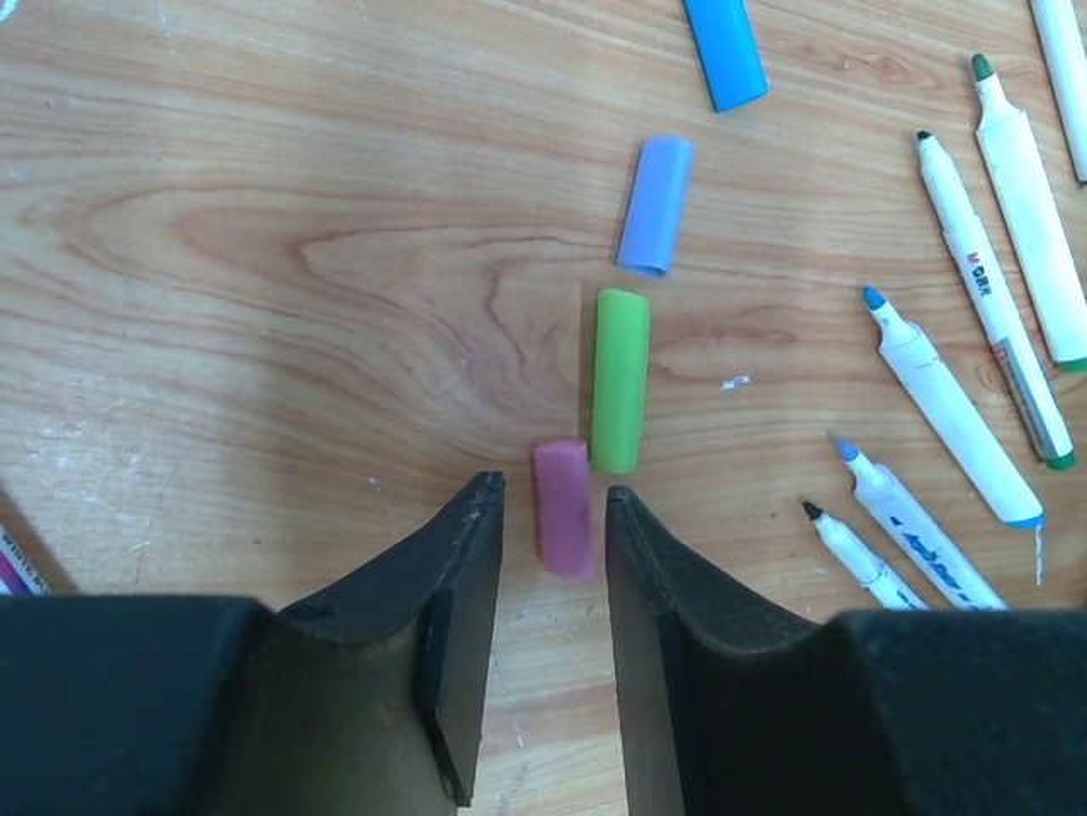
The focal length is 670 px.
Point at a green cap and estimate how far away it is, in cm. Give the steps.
Pixel: (620, 310)
Edge pixels: (616, 473), (625, 291)
Size in pixels = sqrt((625 - 616)^2 + (473 - 291)^2) = 182 px
Physical size: about 4.1 cm
Depth = focal length * physical size / size in pixels = 670 * 4.1 / 182 = 15.1 cm
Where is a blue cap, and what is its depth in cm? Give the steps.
Pixel: (654, 213)
Edge pixels: (641, 273), (671, 137)
Size in pixels = sqrt((671 - 641)^2 + (273 - 137)^2) = 139 px
Physical size: about 3.1 cm
Depth = focal length * physical size / size in pixels = 670 * 3.1 / 139 = 14.9 cm
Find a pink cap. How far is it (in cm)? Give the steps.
Pixel: (564, 483)
Edge pixels: (559, 441), (570, 576)
Size in pixels = sqrt((570 - 559)^2 + (576 - 441)^2) = 135 px
Physical size: about 3.2 cm
Depth = focal length * physical size / size in pixels = 670 * 3.2 / 135 = 15.9 cm
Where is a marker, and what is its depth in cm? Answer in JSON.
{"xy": [1006, 136], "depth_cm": 19.7}
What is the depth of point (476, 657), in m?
0.108
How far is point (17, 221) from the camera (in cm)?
11.2
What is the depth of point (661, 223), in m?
0.150
